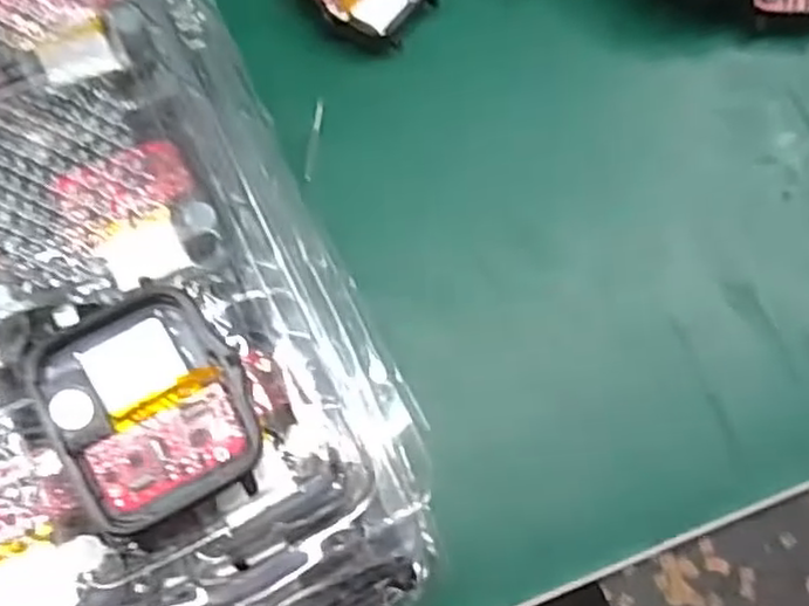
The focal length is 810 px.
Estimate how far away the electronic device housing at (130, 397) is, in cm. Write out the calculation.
Edge pixels: (96, 313), (198, 504)
Real size ~ 4.4 cm
Size in the image = sqrt((198 - 96)**2 + (504 - 313)**2) = 217 px
Depth = focal length * real size / size in the image = 810 * 4.4 / 217 = 16.4 cm
